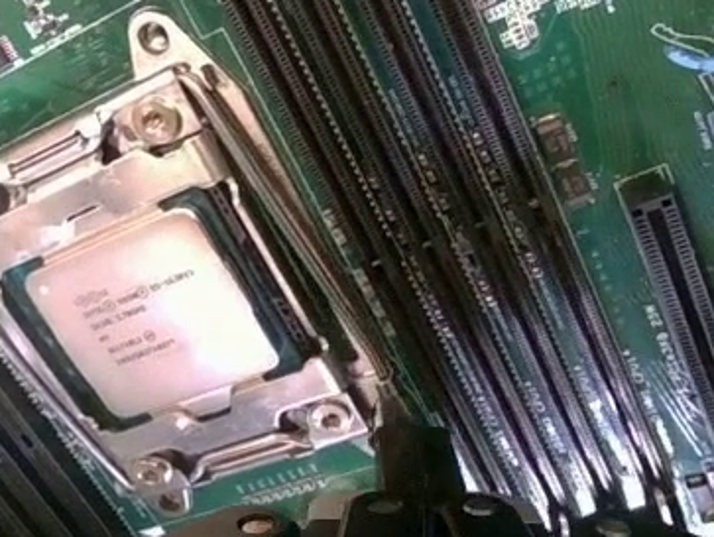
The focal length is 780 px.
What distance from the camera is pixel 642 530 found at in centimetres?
10.3

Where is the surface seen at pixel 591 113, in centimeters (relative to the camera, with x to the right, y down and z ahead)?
(4.0, -2.6, 13.0)

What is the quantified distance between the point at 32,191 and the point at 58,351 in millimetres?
36

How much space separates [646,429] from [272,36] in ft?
0.345

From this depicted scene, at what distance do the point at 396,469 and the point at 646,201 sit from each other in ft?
0.200

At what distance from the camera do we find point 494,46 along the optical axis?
0.127m

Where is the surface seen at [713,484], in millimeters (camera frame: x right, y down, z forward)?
(73, 44, 161)

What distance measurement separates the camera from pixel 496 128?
0.426 ft

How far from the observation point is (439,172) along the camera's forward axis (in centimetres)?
13.5

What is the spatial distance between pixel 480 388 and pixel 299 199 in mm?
52

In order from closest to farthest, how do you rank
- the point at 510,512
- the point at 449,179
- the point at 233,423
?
the point at 510,512 < the point at 449,179 < the point at 233,423

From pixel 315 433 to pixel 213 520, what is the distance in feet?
0.187

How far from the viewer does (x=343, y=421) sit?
0.523ft

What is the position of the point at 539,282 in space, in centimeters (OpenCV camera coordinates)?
(3.4, 0.2, 14.3)

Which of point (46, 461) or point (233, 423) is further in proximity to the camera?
point (46, 461)

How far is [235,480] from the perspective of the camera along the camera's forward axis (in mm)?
179

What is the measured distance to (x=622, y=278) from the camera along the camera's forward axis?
143 millimetres

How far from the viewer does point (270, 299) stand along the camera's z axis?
0.149m

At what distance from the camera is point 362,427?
16.2 centimetres

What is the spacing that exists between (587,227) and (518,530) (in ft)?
0.186

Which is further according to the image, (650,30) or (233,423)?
(233,423)

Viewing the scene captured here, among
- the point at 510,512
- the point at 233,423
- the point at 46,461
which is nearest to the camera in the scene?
the point at 510,512

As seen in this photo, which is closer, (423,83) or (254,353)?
(423,83)
